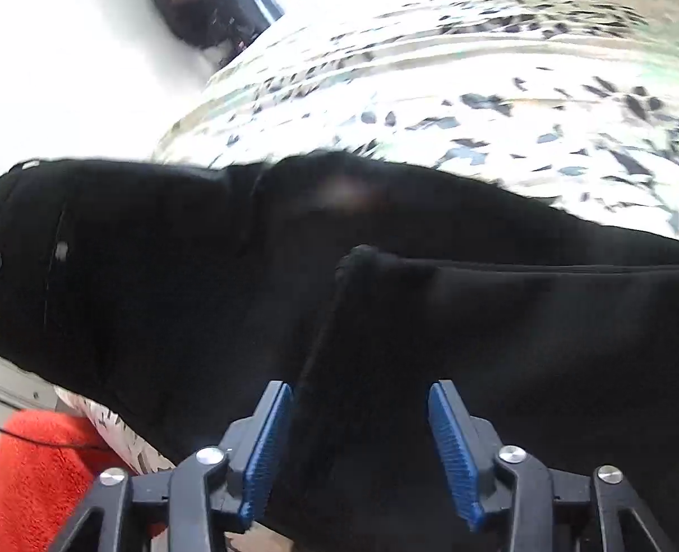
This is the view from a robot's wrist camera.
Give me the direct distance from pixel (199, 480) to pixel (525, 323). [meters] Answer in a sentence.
From pixel (199, 480) to pixel (525, 323) it is 0.129 m.
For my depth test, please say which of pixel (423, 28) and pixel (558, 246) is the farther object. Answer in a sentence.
Of pixel (423, 28) and pixel (558, 246), the more remote from the camera is pixel (423, 28).
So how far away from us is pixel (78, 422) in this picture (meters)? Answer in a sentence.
Along the camera's viewing axis, pixel (78, 422) is 0.304 m out.
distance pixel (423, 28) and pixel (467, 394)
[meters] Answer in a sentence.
Measured in 3D, the distance from pixel (423, 28) to pixel (467, 394) is 0.527 m.
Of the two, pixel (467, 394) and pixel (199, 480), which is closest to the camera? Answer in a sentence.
The nearer to the camera, of pixel (467, 394) and pixel (199, 480), is pixel (199, 480).
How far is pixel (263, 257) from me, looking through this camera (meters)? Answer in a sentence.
Pixel (263, 257) lies at roughly 0.218 m from the camera.
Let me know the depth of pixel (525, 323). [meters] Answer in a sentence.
Looking through the camera, pixel (525, 323) is about 0.127 m away.
